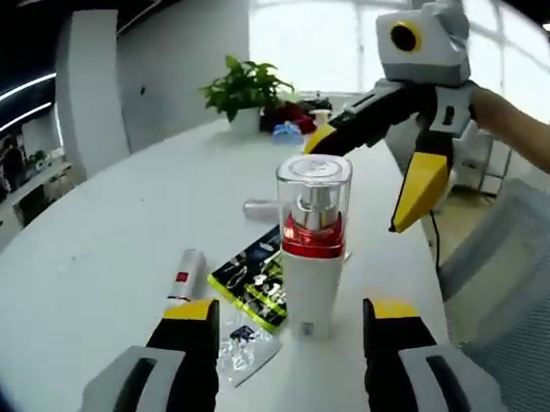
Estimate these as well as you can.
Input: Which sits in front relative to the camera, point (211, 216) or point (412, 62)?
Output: Point (412, 62).
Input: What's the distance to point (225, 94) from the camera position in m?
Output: Approximately 0.820 m.
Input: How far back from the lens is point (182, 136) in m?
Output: Approximately 1.169 m.
